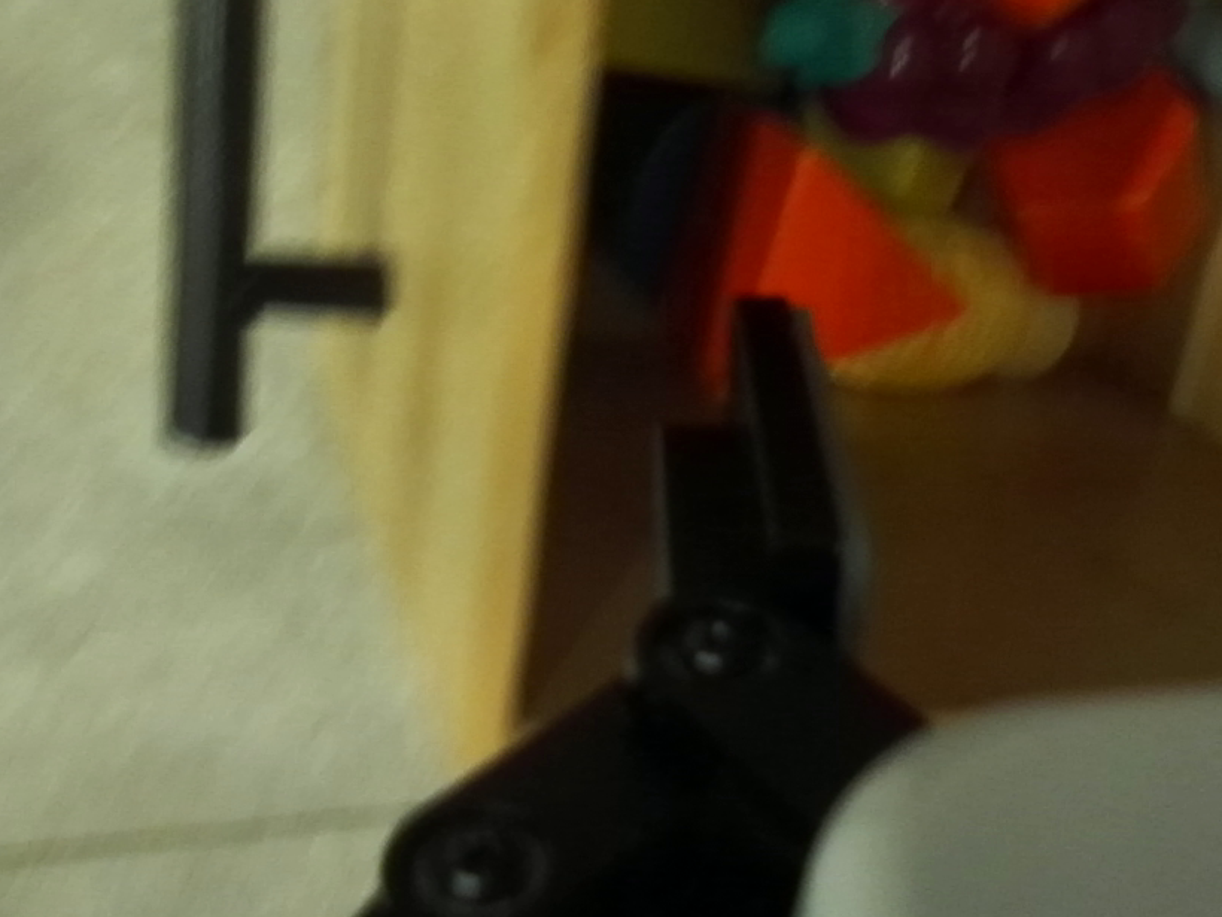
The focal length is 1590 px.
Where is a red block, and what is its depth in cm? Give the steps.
Position in the image: (1096, 181)
Opposite edges: (1016, 242), (1198, 160)
Size in pixels = √((1198 - 1016)² + (242 - 160)²) = 200 px
True size ≈ 3.5 cm
Depth = focal length · true size / size in pixels = 1590 · 3.5 / 200 = 27.8 cm
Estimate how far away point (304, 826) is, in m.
0.368
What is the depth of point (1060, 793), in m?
0.076
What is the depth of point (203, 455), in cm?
32.6
